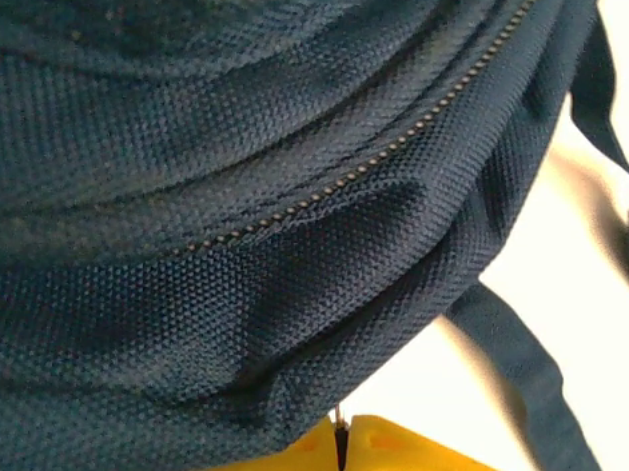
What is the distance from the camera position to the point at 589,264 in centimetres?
21.5

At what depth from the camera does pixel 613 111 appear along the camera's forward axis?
23.3 centimetres

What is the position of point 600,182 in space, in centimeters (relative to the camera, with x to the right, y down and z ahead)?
(12.5, -2.3, 22.4)

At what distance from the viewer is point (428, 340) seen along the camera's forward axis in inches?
7.18

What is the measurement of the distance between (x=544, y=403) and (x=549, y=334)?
2.7 centimetres

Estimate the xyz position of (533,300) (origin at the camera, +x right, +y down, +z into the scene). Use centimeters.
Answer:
(8.6, 2.6, 20.2)

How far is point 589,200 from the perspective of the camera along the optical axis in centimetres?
22.0

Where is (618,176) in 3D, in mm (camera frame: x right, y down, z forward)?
(136, -26, 229)

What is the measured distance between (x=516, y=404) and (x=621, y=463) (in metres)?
0.06

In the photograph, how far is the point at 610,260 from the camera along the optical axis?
8.68 inches

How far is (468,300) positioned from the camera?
0.610 feet

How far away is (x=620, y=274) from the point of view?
221mm

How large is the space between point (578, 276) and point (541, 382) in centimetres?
4.9

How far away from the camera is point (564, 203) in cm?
21.5

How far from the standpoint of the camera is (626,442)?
21.0 centimetres

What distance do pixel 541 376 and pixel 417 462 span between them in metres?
0.14
